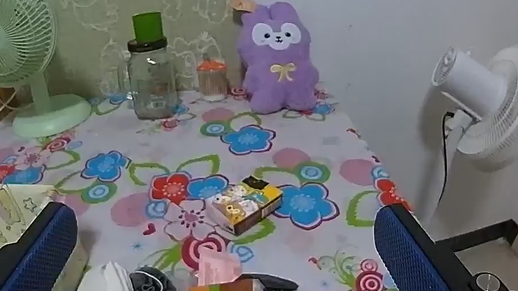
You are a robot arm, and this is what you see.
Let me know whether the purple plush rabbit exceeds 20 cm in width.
no
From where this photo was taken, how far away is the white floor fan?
Roughly 57.0 cm from the viewpoint.
